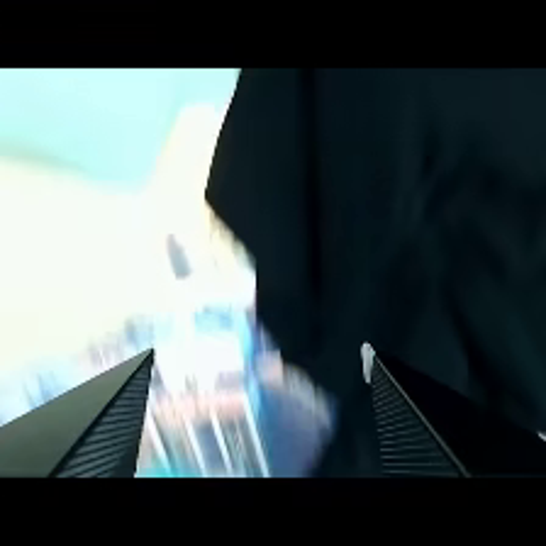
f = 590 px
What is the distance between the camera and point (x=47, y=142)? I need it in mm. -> I'd estimate 282 millimetres.
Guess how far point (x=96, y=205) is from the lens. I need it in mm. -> Maybe 304 millimetres.
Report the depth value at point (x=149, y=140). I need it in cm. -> Close to 29 centimetres.
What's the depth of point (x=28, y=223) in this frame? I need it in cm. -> 30 centimetres.
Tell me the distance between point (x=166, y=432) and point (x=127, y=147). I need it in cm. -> They're about 19 centimetres apart.
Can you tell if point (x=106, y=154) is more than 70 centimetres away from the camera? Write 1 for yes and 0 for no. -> 0
